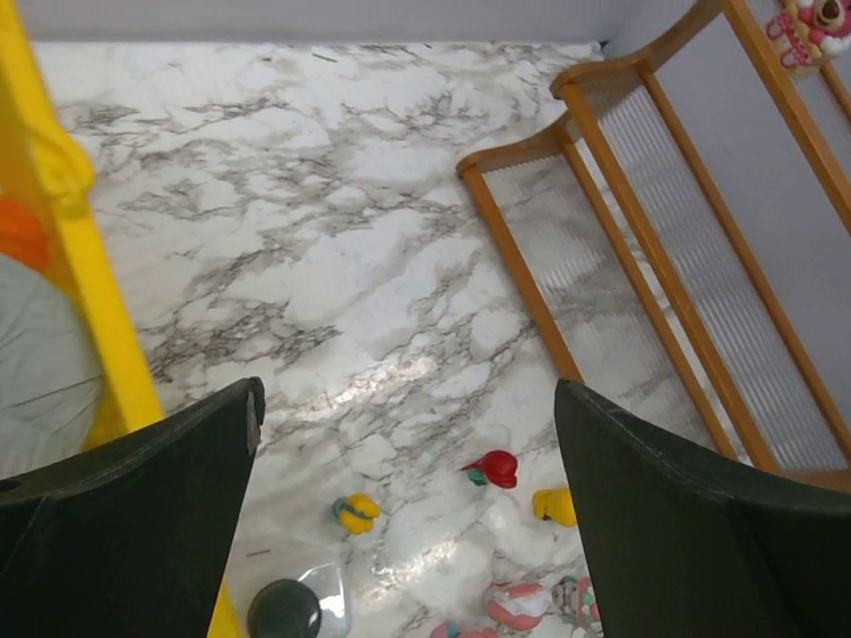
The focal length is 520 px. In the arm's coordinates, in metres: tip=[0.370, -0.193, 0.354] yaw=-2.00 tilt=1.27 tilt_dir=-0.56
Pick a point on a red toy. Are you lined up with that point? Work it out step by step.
Red toy: pixel (497, 465)
Spot straight below the gripper: (258, 478)
Error right in the image ≈ 0.204 m
Error up in the image ≈ 0.015 m
Image right, in the arm's axes = (cos(yaw), sin(yaw)) = (cos(-2.00), sin(-2.00)) = (-0.416, -0.909)
Image up, in the arm's axes = (-sin(yaw), cos(yaw)) = (0.909, -0.416)
Move = error right × image right + error up × image up = 0.204 × (-0.416, -0.909) + 0.015 × (0.909, -0.416) = (-0.071, -0.192) m
Goal = tip + move = (0.370, -0.193) + (-0.071, -0.192) = (0.299, -0.385) m
Distance to move = √((-0.071)² + (-0.192)²) = 0.205 m
Lined up (within 0.02 m)? 0.205 ≥ 0.02, so no
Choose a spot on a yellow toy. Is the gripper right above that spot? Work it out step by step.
Yellow toy: pixel (355, 511)
Spot straight below the gripper: (258, 478)
Error right in the image ≈ 0.071 m
Error up in the image ≈ -0.026 m
Image right, in the arm's axes = (cos(yaw), sin(yaw)) = (cos(-2.00), sin(-2.00)) = (-0.416, -0.909)
Image up, in the arm's axes = (-sin(yaw), cos(yaw)) = (0.909, -0.416)
Move = error right × image right + error up × image up = 0.071 × (-0.416, -0.909) + (-0.026) × (0.909, -0.416) = (-0.053, -0.054) m
Goal = tip + move = (0.370, -0.193) + (-0.053, -0.054) = (0.317, -0.247) m
Distance to move = √((-0.053)² + (-0.054)²) = 0.076 m
Lined up (within 0.02 m)? 0.076 ≥ 0.02, so no
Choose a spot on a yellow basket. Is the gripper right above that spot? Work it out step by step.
Yellow basket: pixel (45, 172)
Spot straight below the gripper: (258, 478)
Error right in the image ≈ -0.126 m
Error up in the image ≈ 0.098 m
Image right, in the arm's axes = (cos(yaw), sin(yaw)) = (cos(-2.00), sin(-2.00)) = (-0.416, -0.909)
Image up, in the arm's axes = (-sin(yaw), cos(yaw)) = (0.909, -0.416)
Move = error right × image right + error up × image up = -0.126 × (-0.416, -0.909) + 0.098 × (0.909, -0.416) = (0.141, 0.074) m
Goal = tip + move = (0.370, -0.193) + (0.141, 0.074) = (0.511, -0.119) m
Distance to move = √(0.141² + 0.074²) = 0.159 m
Lined up (within 0.02 m)? 0.159 ≥ 0.02, so no
